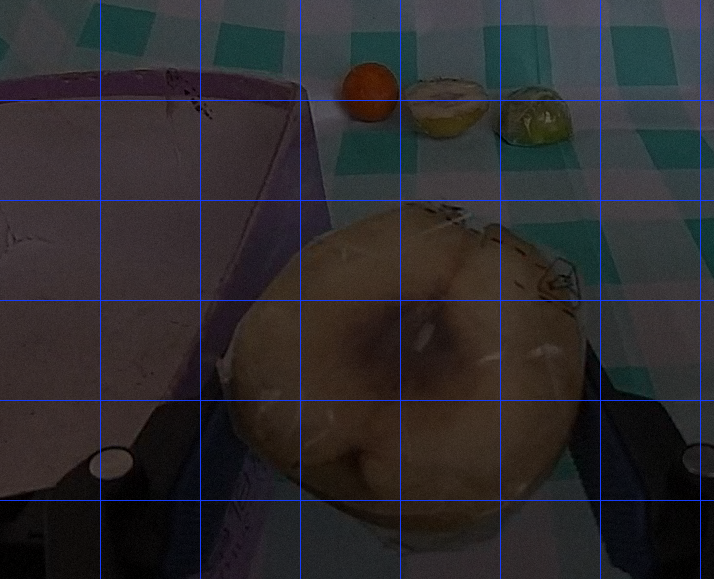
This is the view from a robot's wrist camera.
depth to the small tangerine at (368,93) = 430 mm
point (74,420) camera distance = 273 mm
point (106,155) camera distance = 313 mm
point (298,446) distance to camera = 96 mm
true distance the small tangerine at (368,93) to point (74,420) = 307 mm
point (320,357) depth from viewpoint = 104 mm
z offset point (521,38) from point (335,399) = 356 mm
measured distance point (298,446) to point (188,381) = 55 mm
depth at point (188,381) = 142 mm
